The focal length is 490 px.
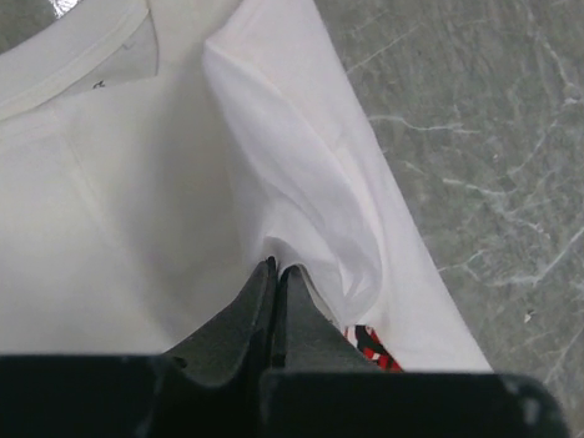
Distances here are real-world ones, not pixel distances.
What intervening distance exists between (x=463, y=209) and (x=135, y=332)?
28.8cm

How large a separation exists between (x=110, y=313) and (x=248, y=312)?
22.3 centimetres

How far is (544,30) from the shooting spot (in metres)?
0.45

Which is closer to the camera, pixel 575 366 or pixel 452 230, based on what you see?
pixel 452 230

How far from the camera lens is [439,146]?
40.3 centimetres

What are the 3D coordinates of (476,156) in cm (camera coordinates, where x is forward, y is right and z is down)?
(42.5, 16.2, -5.5)

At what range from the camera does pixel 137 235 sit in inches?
11.71

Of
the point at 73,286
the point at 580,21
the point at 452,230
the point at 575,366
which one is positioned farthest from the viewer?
the point at 575,366

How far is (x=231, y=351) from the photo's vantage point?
8.2 cm

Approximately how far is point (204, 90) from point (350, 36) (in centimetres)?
11.7

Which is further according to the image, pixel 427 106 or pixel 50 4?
pixel 427 106

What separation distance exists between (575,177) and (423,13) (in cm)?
26.1

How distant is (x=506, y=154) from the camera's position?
44.3 centimetres

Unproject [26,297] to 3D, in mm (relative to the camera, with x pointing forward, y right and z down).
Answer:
(274, -148, 44)

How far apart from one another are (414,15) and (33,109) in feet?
0.90

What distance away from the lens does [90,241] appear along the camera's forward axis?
0.937 feet

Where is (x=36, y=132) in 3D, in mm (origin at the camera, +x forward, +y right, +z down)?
(264, -138, -46)

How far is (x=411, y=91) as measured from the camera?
380 millimetres

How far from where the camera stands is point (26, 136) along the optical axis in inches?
10.32

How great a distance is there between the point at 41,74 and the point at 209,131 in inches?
3.82

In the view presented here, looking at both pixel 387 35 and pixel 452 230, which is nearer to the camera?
pixel 387 35

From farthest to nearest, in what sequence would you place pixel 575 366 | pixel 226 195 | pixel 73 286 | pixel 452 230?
pixel 575 366, pixel 452 230, pixel 226 195, pixel 73 286

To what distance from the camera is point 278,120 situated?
27.7 centimetres
